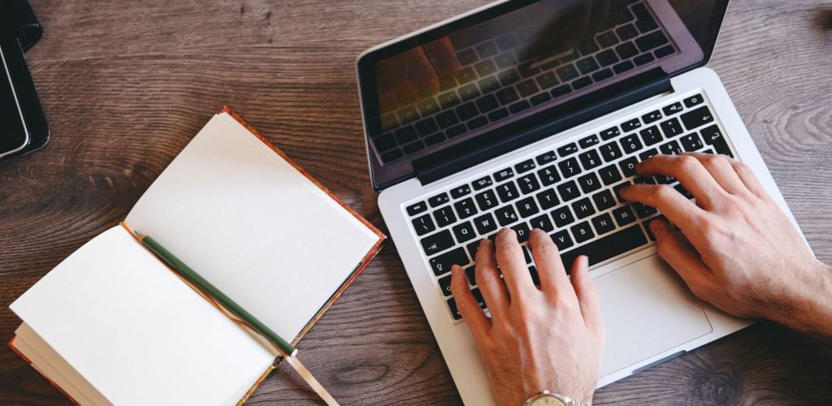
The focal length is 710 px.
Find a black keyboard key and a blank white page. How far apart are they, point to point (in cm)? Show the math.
Black keyboard key: at (608, 246), depth ≈ 58.4 cm
Blank white page: at (252, 226), depth ≈ 58.0 cm
Difference in the image plane ≈ 29.4 cm
Depth difference = 58.4 - 58.0 = 0.4 cm
Distance = sqrt(difference in the image plane^2 + depth difference^2) = sqrt(29.4^2 + 0.4^2) = 29.4 cm
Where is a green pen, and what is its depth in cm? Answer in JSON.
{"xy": [217, 295], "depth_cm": 55.8}
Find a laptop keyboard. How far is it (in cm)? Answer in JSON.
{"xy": [565, 194], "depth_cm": 58.9}
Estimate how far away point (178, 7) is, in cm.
63.7
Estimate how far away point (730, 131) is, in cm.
60.5
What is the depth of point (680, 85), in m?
0.610
